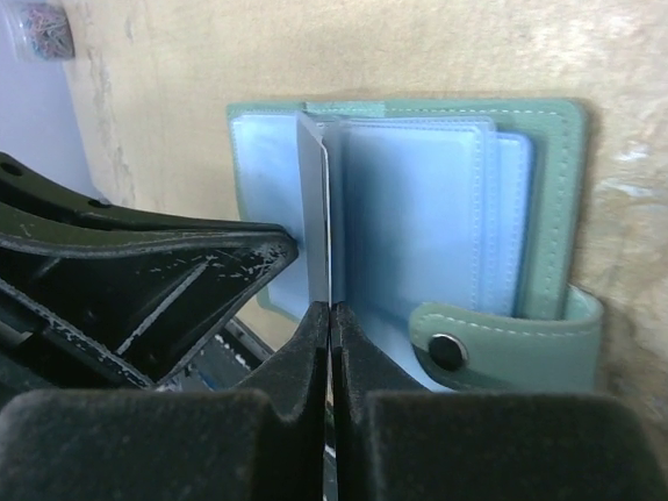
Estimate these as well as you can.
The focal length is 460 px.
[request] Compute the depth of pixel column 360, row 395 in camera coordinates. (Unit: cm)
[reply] approx. 7.4 centimetres
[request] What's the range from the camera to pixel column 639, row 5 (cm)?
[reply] approx. 8.3 centimetres
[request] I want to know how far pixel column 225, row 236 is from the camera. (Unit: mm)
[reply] approx. 177 millimetres
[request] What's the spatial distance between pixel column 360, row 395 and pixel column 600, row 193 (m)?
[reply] approx. 0.067 metres
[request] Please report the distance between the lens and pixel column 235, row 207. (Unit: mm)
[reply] approx. 255 millimetres
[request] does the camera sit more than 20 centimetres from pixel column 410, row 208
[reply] no
